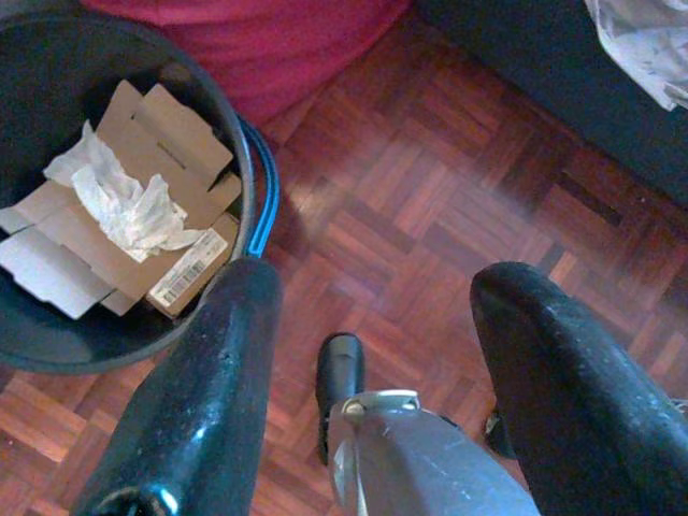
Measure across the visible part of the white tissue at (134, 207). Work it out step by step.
Physical size ~ 15.2 cm
Edges: (73, 147), (177, 249)
Apparent size = sqrt((177 - 73)**2 + (249 - 147)**2) = 146 px
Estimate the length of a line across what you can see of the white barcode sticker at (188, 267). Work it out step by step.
Physical size ~ 9.2 cm
Edges: (157, 301), (219, 235)
Apparent size = sqrt((219 - 157)**2 + (301 - 235)**2) = 91 px
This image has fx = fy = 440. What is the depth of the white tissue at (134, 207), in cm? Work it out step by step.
Depth = focal length * physical size / apparent size = 440 * 15.2 / 146 = 45.8 cm
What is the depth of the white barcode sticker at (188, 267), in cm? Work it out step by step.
Depth = focal length * physical size / apparent size = 440 * 9.2 / 91 = 44.5 cm
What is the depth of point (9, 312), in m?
0.389
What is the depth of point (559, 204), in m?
0.657
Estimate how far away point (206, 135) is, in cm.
42.1
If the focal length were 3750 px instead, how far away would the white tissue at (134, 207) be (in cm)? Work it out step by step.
Depth = focal length * physical size / apparent size = 3750 * 15.2 / 146 = 390.4 cm
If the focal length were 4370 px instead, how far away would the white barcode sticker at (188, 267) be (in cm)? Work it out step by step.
Depth = focal length * physical size / apparent size = 4370 * 9.2 / 91 = 441.8 cm
